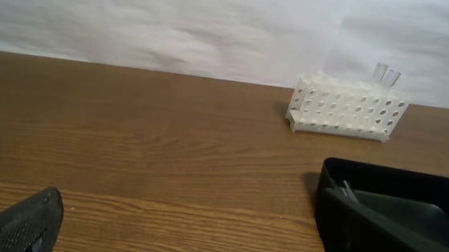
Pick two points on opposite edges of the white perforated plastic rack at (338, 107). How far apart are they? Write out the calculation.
Physical span ≈ 19.0 cm
Edge pixels: (293, 94), (406, 108)
Span in the image = √((406 - 293)² + (108 - 94)²) = 114 px
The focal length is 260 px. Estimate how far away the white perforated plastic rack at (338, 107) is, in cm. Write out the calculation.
Distance = focal length · physical span / span in the image = 260 · 19.0 / 114 = 43.3 cm
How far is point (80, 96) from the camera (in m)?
0.502
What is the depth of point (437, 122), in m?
0.575
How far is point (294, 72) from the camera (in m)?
0.626
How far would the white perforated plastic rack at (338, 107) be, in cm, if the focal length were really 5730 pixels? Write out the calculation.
Distance = focal length · physical span / span in the image = 5730 · 19.0 / 114 = 955.0 cm
